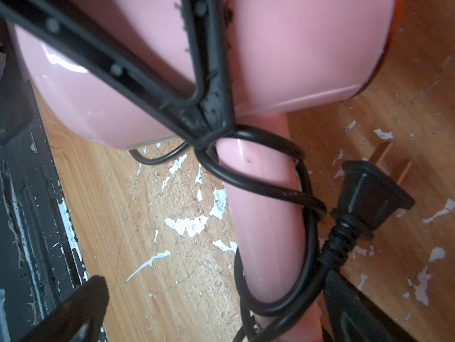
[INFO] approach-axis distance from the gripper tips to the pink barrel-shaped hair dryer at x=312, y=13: 8 millimetres
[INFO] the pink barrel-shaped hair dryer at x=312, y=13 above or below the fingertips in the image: above
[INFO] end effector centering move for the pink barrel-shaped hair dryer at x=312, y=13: right 25 millimetres, then up 93 millimetres
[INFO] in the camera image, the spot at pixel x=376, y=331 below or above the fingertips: below
